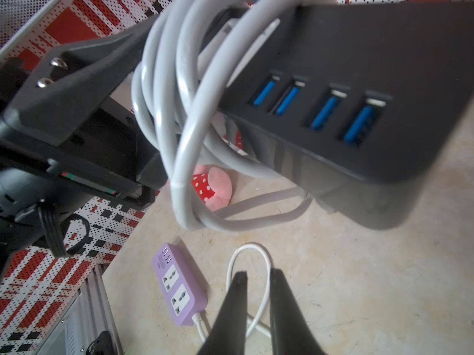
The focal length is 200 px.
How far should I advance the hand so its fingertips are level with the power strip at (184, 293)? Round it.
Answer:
6 inches
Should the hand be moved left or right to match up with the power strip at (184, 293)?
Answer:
left
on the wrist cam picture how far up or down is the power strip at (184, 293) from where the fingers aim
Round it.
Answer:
down by 9 inches
